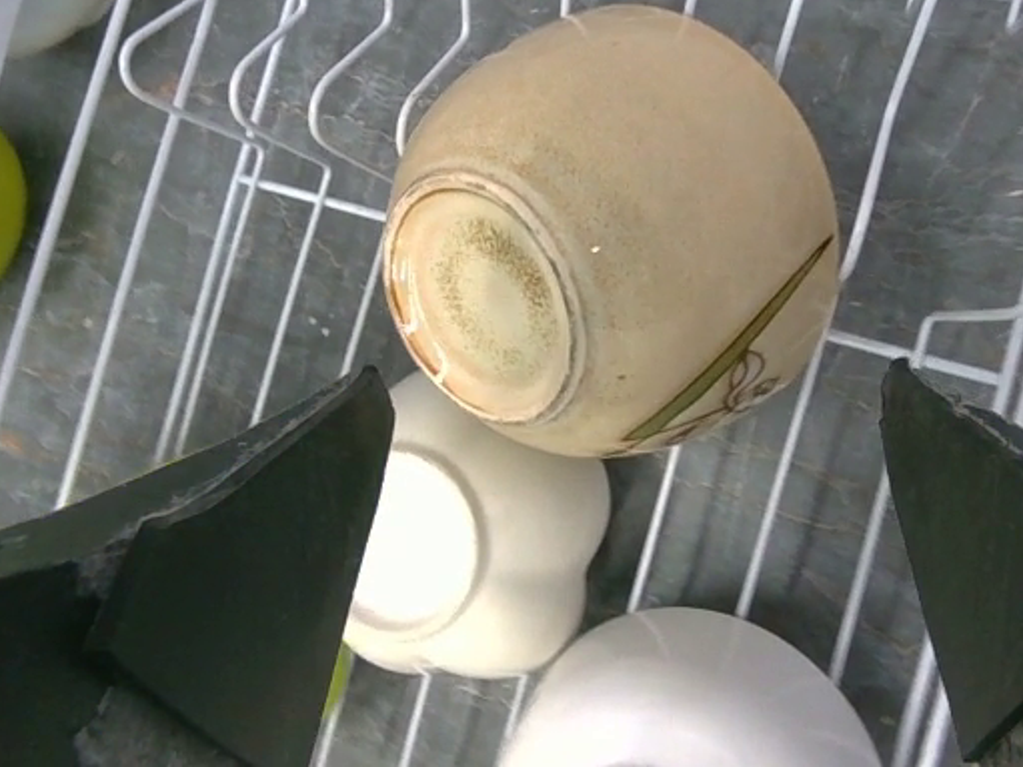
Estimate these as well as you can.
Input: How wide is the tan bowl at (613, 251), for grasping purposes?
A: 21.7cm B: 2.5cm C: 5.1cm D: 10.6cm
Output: D
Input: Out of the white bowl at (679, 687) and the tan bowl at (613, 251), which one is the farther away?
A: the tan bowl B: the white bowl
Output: B
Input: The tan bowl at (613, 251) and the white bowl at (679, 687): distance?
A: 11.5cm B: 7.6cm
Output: A
